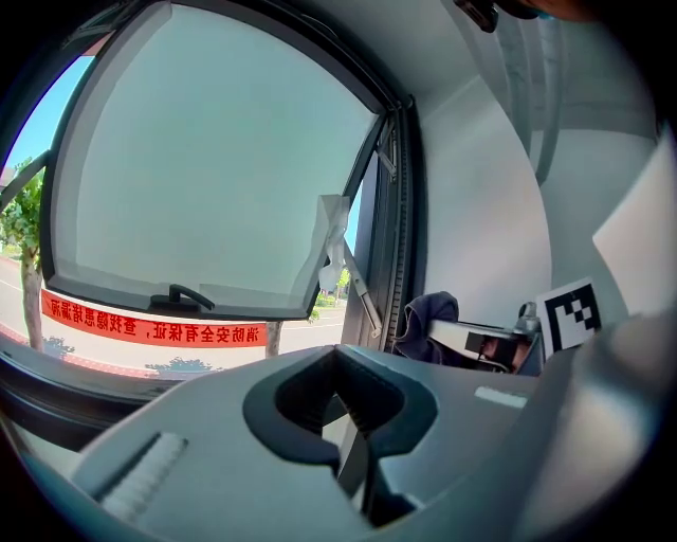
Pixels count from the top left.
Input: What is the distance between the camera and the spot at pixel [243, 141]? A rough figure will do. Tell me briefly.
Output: 0.28 meters, roughly.
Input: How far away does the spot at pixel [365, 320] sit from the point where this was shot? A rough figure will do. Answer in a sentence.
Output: The camera is 0.41 meters from the spot at pixel [365, 320].
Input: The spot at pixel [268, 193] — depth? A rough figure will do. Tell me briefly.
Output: 0.36 meters.
